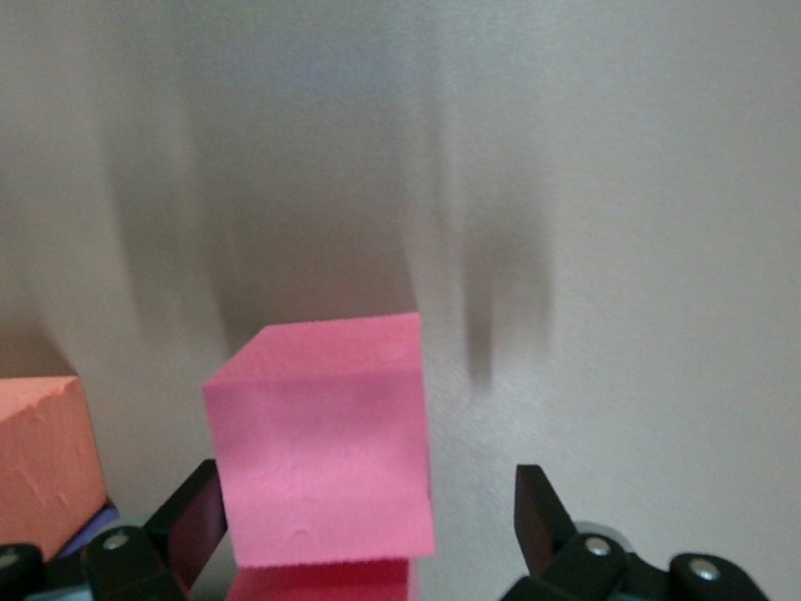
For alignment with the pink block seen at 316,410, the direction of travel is left.
